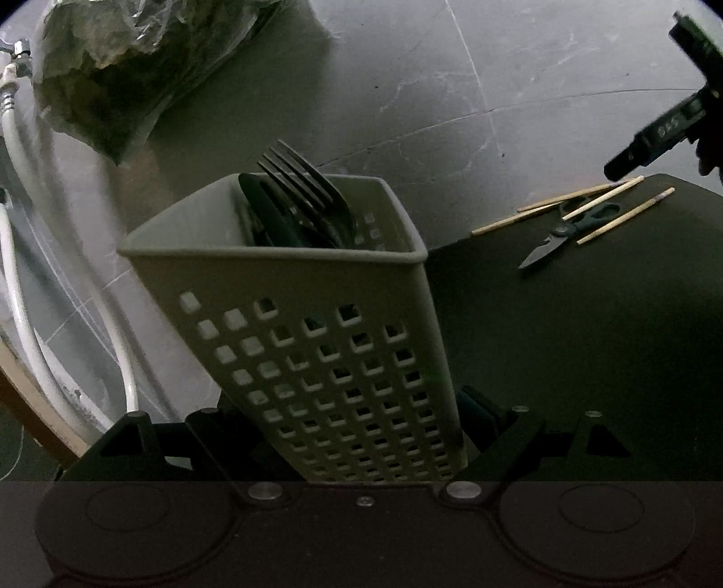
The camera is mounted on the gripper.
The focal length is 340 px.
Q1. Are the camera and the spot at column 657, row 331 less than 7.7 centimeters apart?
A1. No

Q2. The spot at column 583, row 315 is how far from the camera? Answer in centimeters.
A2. 22.5 centimeters

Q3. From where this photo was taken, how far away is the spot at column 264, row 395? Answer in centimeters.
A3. 10.6 centimeters

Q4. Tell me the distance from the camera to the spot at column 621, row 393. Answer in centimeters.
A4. 16.2 centimeters

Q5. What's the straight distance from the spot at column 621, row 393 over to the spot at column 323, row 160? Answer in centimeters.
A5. 34.0 centimeters

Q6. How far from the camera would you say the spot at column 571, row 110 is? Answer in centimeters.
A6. 32.3 centimeters

